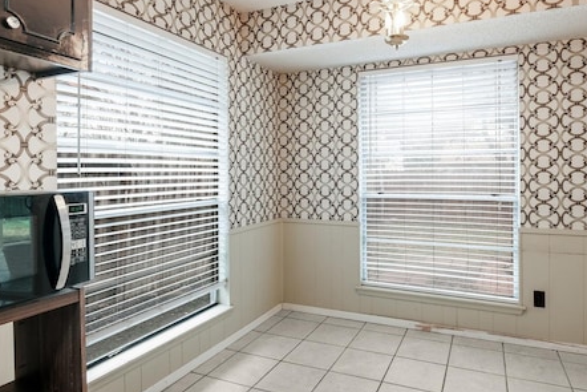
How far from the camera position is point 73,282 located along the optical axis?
1.44 metres

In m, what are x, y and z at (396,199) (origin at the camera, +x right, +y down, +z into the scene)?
(0.94, 0.03, 3.56)

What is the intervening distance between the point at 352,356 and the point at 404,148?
1.77 m

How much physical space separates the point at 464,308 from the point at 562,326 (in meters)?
0.71

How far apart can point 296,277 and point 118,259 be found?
1.94 meters

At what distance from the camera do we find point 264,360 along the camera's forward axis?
118 inches

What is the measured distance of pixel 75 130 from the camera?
7.06ft

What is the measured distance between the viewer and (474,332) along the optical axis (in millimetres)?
3247

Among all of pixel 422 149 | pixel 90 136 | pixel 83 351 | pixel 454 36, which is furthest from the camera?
pixel 422 149

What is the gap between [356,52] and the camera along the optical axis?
3.19m

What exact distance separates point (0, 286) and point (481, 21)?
281 centimetres

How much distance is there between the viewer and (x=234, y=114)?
10.7 feet

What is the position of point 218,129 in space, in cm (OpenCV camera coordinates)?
(-58, -52, 316)

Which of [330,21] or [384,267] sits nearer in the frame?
[330,21]

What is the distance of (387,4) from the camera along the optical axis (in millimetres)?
1691

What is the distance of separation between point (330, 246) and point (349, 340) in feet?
2.94

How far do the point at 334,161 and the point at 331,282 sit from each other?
1.16 m

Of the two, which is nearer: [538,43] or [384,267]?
[538,43]

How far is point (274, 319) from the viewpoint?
12.5 feet

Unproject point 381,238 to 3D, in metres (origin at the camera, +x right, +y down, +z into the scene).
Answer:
(0.82, 0.39, 3.64)

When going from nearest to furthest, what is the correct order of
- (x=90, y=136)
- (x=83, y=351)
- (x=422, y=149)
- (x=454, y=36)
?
1. (x=83, y=351)
2. (x=90, y=136)
3. (x=454, y=36)
4. (x=422, y=149)

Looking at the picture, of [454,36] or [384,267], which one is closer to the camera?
[454,36]

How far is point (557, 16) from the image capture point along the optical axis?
237 cm
